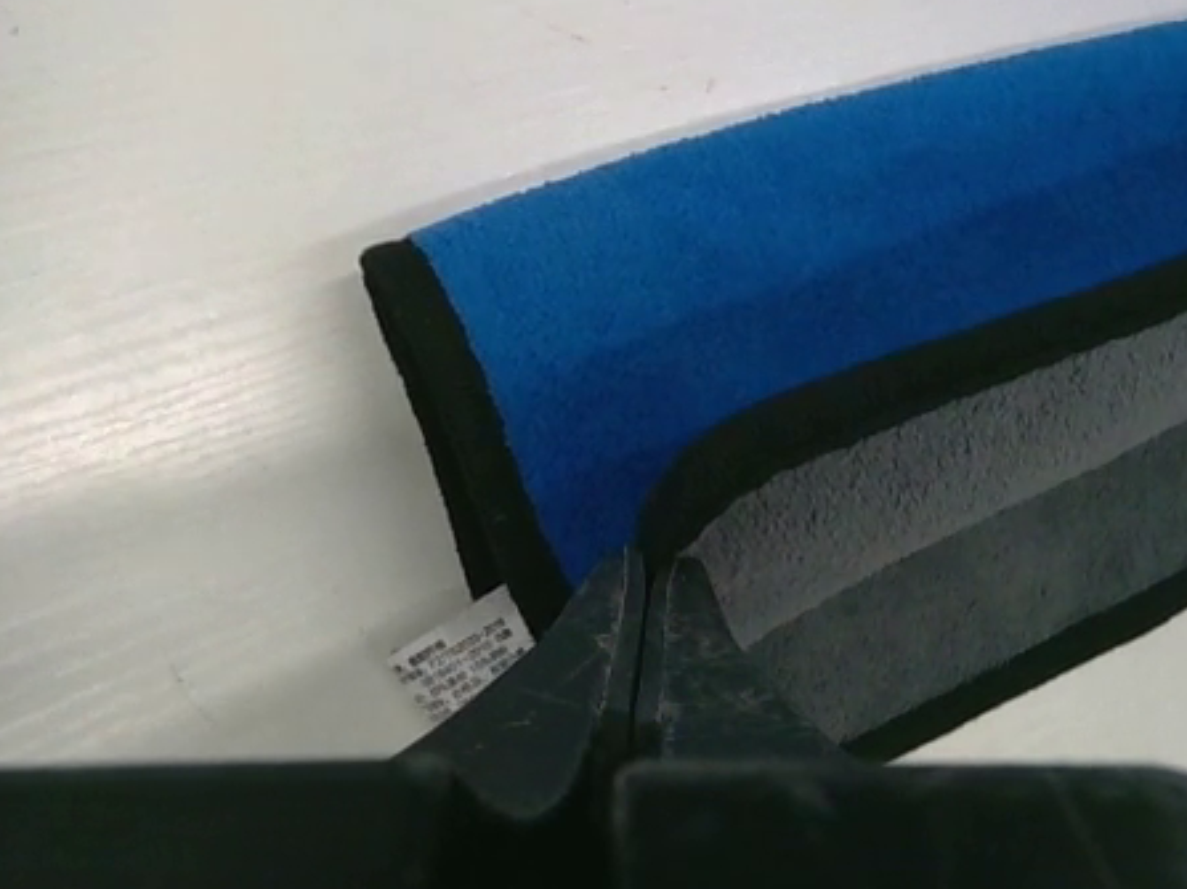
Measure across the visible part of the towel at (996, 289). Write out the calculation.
Real size ≈ 13.9 cm
Edge pixels: (934, 75), (1102, 648)
Size in pixels = √((1102 - 934)² + (648 - 75)²) = 597 px
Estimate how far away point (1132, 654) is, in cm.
25.5
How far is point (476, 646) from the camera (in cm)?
20.5
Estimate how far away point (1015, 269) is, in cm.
21.0
